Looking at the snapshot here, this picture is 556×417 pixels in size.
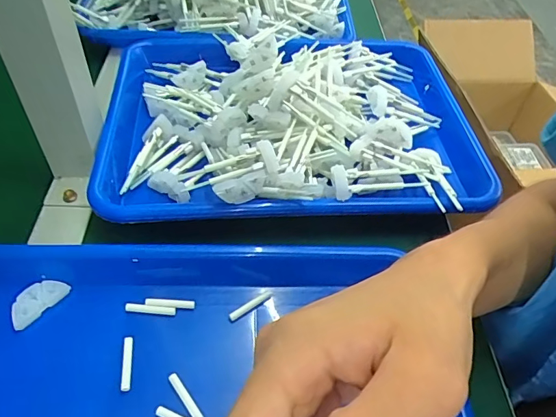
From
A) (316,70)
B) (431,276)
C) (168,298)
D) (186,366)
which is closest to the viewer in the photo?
(431,276)

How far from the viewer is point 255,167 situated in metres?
0.335

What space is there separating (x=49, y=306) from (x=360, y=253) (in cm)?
21.8

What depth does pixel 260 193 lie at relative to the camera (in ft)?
1.111

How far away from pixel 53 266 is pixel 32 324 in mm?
39

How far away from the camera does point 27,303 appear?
300 mm

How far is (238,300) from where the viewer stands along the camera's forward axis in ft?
1.062

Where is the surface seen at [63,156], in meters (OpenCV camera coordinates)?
(-0.177, -0.043, 0.372)

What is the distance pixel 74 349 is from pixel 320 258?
174 millimetres

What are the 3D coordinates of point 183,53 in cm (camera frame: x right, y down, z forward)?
(-10.1, -16.5, 48.2)

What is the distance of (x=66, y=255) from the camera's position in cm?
31.0

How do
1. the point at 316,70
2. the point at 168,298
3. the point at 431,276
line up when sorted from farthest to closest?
1. the point at 316,70
2. the point at 168,298
3. the point at 431,276

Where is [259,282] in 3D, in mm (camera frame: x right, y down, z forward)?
(-13, 54, 330)

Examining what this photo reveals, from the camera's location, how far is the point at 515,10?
2.302 m

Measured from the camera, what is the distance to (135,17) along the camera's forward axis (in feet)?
1.725

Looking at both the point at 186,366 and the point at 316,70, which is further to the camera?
the point at 316,70

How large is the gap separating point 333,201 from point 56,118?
0.728ft

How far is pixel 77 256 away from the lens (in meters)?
0.308

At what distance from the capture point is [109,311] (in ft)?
1.013

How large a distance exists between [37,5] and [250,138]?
17.5 centimetres

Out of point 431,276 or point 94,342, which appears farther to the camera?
point 94,342

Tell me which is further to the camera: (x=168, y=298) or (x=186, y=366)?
(x=168, y=298)

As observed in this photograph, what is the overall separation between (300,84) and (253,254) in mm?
146
